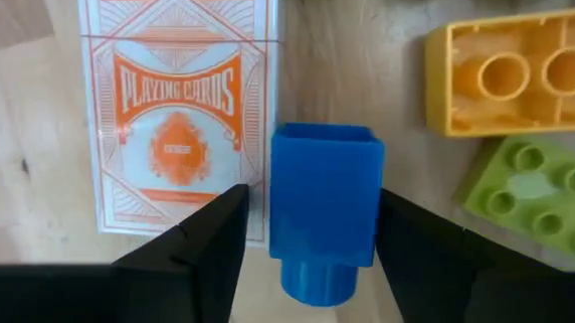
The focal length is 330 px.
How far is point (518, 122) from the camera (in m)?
0.09
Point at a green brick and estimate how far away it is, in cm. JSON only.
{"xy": [530, 188], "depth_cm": 10.6}
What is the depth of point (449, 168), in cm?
11.8
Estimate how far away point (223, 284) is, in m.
0.08
